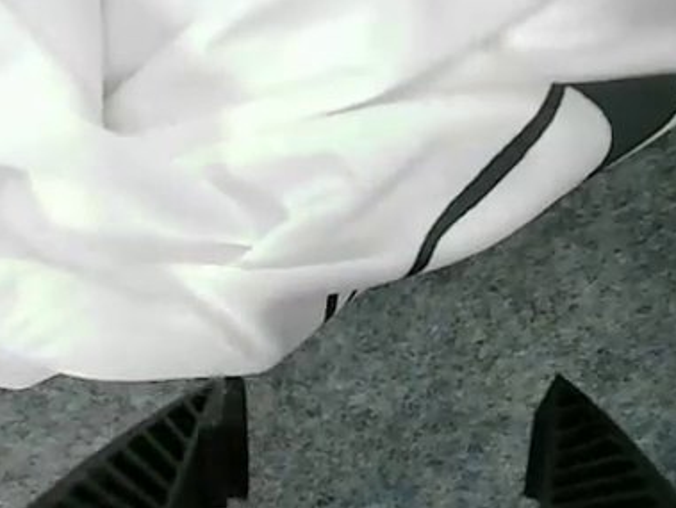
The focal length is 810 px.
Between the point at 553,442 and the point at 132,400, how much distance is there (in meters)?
0.10

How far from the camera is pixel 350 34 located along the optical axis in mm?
116

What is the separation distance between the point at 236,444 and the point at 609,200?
87 mm

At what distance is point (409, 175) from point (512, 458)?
0.10 meters

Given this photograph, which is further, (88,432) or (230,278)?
(88,432)

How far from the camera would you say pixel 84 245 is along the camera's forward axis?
4.73 inches

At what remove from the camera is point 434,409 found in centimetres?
18.1

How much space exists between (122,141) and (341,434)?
0.303ft

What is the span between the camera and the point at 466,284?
6.53 inches

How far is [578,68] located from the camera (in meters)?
0.12

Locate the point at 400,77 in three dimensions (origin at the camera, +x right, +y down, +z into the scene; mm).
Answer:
(9, -25, 118)

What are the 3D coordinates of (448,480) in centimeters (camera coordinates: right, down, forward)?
(2.6, 5.3, 19.2)

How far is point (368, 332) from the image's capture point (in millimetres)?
170

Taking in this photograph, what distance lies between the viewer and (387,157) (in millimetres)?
116

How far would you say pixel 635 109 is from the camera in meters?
0.12

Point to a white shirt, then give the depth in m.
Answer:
(263,66), 0.117 m

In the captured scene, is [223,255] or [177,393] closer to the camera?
[223,255]
